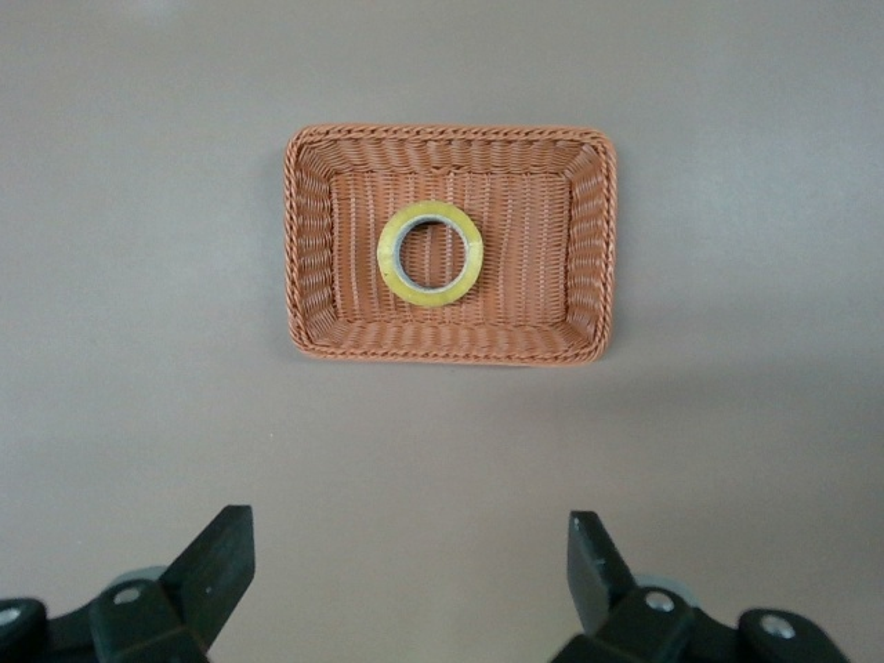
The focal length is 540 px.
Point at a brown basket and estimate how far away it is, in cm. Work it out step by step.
Location: (535, 187)
Opposite edges: (286, 242), (614, 246)
Apparent span = √((614 - 286)² + (246 - 242)²) = 328 px
Physical span ≈ 34.4 cm
Depth = focal length × physical span / apparent span = 540 × 34.4 / 328 = 56.6 cm
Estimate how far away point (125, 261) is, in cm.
63.9
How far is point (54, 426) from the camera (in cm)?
66.6
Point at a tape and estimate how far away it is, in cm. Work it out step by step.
Location: (409, 217)
Opposite edges: (377, 253), (482, 253)
Apparent span = 482 - 377 = 105 px
Physical span ≈ 11.4 cm
Depth = focal length × physical span / apparent span = 540 × 11.4 / 105 = 58.6 cm
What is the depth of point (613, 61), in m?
0.592
